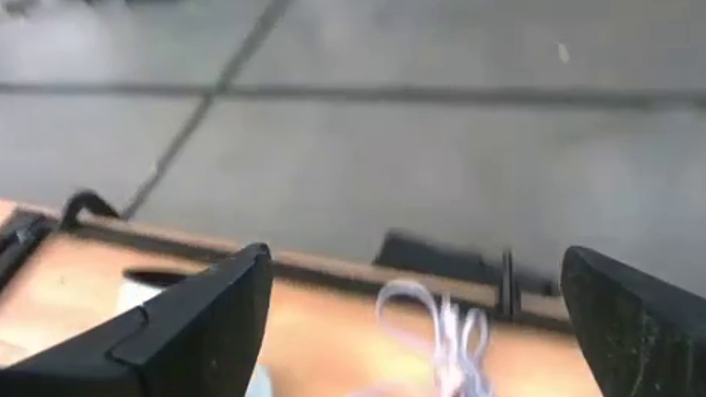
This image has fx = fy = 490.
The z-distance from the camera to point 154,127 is 1921 mm.
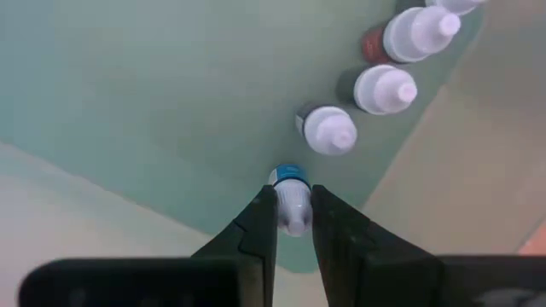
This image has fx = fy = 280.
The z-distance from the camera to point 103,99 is 126 mm.
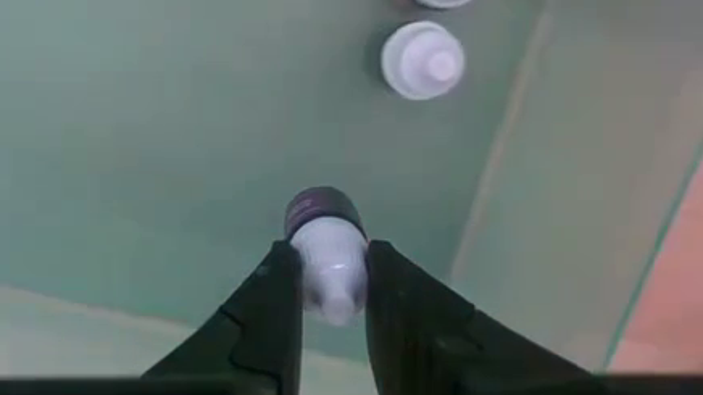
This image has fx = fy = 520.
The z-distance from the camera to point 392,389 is 82 mm.
